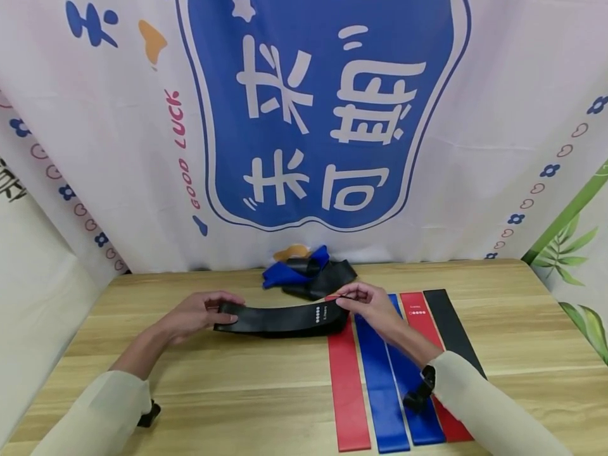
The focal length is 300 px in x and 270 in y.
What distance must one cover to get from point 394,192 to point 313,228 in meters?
0.19

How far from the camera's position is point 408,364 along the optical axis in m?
0.54

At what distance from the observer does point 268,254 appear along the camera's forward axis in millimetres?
702

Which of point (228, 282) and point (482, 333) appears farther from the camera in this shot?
point (228, 282)

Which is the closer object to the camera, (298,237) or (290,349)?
(290,349)

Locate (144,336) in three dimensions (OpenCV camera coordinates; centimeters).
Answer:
(-23.5, 17.9, 47.5)

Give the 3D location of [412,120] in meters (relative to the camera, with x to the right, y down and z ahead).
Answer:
(0.176, -0.194, 0.483)

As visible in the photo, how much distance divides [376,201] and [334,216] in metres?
0.09

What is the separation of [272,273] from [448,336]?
1.291 ft

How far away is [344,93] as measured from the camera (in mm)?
410

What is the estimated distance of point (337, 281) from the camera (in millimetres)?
684

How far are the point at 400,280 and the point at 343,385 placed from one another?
288 mm

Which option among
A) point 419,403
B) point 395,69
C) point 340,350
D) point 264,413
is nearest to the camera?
point 395,69

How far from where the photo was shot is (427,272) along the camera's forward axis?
71.2cm

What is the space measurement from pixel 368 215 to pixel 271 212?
0.659 feet

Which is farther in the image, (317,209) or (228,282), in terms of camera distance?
(228,282)

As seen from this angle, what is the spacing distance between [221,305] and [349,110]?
1.434 ft

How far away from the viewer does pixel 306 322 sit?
1.825 ft

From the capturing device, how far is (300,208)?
0.64m

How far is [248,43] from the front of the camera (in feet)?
1.35

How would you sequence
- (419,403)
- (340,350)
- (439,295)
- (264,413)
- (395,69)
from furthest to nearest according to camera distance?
(439,295)
(340,350)
(264,413)
(419,403)
(395,69)

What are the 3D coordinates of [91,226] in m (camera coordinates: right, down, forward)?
(-0.436, -0.004, 0.669)

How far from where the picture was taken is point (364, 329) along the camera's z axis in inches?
23.59
